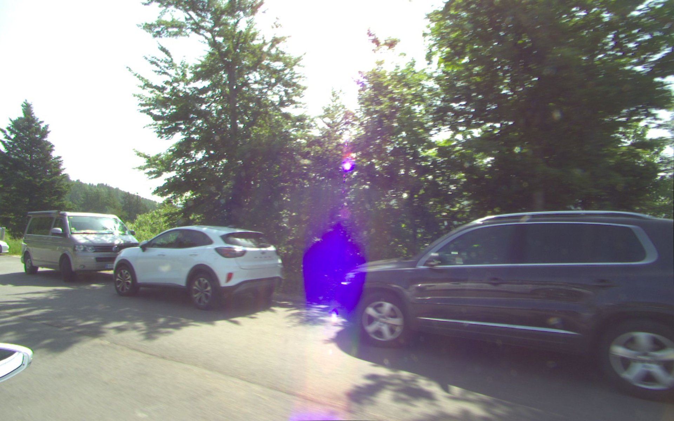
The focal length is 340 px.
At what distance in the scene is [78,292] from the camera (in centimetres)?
779

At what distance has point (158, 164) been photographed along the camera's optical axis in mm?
12565

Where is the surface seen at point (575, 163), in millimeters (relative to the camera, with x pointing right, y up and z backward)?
(4282, 925, -6184)

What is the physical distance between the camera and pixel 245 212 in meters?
12.0

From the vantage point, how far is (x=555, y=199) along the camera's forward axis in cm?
708

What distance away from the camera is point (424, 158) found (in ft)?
26.9

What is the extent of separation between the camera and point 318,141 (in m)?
9.98

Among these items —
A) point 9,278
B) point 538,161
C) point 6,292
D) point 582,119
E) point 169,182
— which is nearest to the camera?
point 538,161

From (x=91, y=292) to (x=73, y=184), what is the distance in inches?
1268

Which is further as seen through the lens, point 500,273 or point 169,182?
point 169,182

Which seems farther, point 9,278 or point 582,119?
point 9,278

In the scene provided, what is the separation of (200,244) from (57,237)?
668 centimetres

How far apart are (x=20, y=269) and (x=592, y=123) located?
56.2 ft

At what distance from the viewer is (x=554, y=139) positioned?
6.22m

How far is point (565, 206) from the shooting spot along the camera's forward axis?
7.37 metres

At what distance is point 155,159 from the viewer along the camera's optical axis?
41.4 ft

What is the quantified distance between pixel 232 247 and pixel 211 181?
419 centimetres

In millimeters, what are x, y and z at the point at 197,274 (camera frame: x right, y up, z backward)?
(-2574, -1029, -6360)

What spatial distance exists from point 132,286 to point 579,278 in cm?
801

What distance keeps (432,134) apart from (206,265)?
5182mm

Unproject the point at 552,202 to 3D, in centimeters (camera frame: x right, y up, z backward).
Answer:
(462, 30, -739)

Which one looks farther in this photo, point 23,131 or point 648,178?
point 23,131

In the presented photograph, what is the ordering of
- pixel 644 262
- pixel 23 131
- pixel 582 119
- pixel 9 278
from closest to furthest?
pixel 644 262
pixel 582 119
pixel 9 278
pixel 23 131
